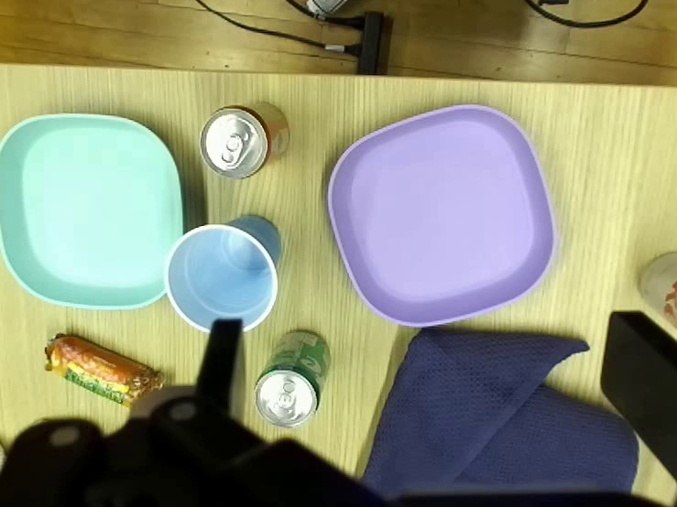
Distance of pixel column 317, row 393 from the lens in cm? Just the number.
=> 57.6
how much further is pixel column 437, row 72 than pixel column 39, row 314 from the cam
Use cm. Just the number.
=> 60.5
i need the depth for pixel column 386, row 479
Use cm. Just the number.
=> 65.6
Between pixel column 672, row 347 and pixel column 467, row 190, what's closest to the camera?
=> pixel column 672, row 347
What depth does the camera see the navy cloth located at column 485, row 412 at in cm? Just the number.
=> 61.5
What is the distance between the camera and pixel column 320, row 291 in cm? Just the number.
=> 64.6
